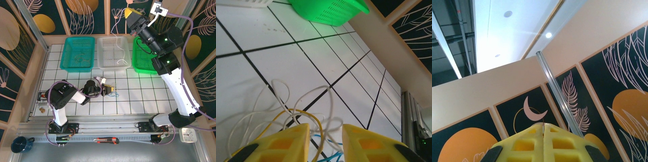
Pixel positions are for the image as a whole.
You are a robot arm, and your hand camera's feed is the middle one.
<question>For a student exercise: find the displacement, in the gripper frame, from the fingertips to the green basket at pixel (327,11).
A) 7 mm to the right, 81 mm up, 266 mm forward
B) 7 mm to the right, 81 mm down, 266 mm forward</question>
<answer>A) 7 mm to the right, 81 mm up, 266 mm forward</answer>
